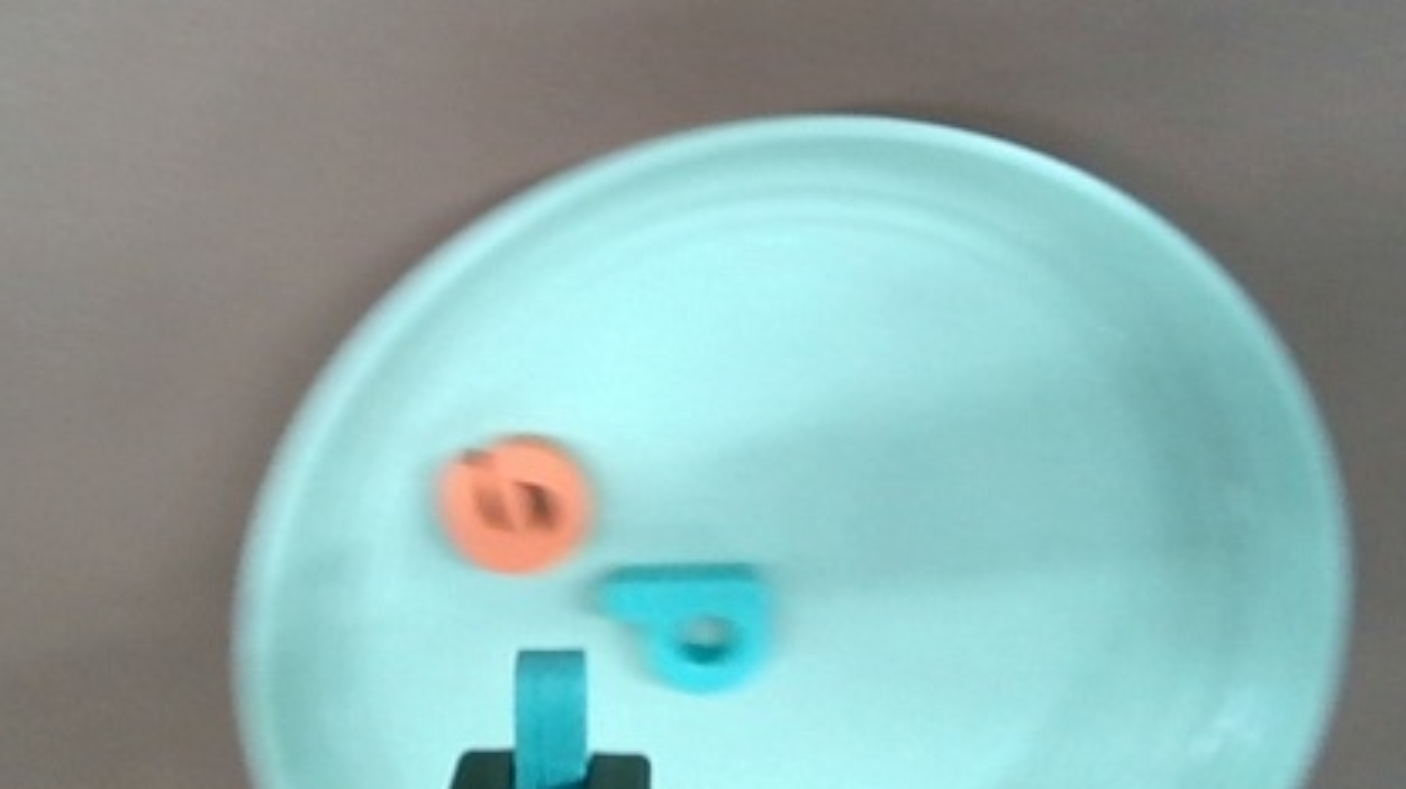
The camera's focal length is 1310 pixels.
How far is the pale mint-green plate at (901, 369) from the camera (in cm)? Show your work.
True size ≈ 19.2 cm
Opposite edges: (285, 448), (1344, 636)
Size in pixels = √((1344 − 285)² + (636 − 448)²) = 1076 px
Depth = focal length × true size ÷ size in pixels = 1310 × 19.2 ÷ 1076 = 23.4 cm
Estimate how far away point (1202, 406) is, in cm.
23.4
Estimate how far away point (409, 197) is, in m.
0.230
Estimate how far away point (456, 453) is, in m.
0.237
